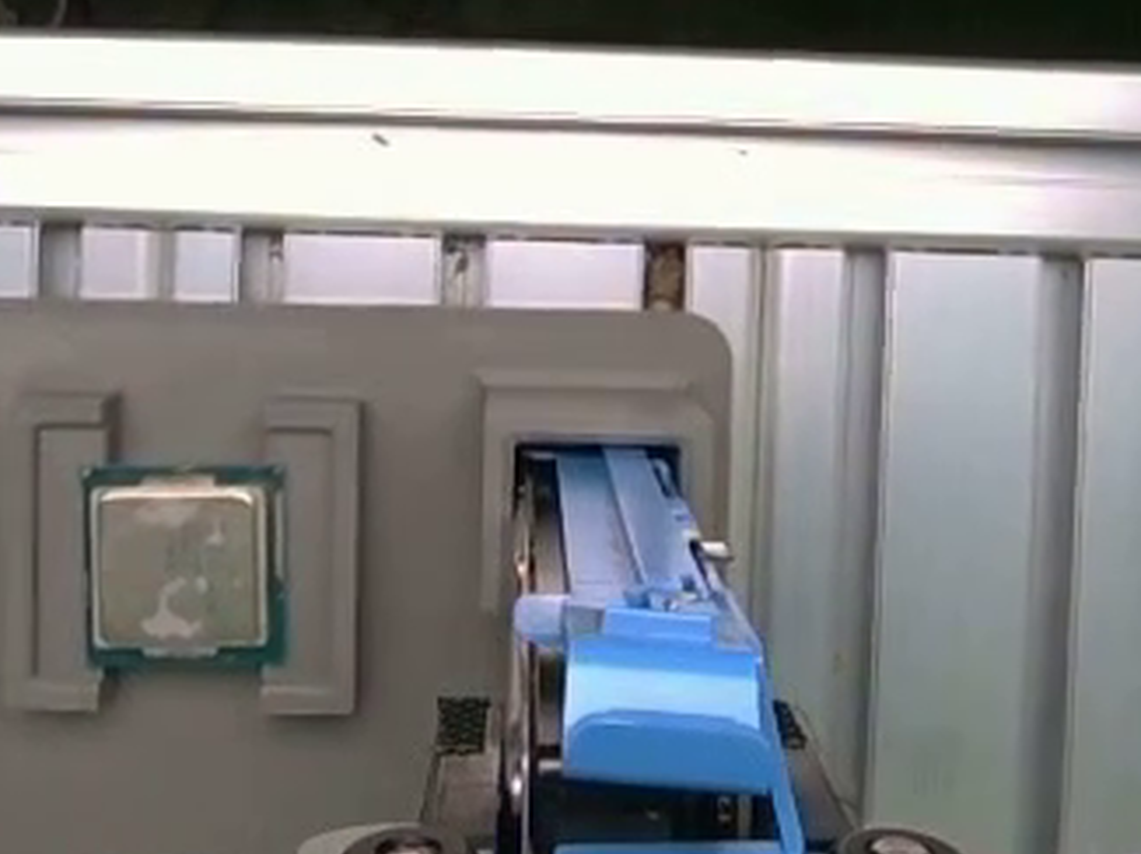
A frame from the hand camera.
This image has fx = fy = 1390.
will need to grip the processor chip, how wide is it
3.4 centimetres.
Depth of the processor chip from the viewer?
25.3 centimetres.
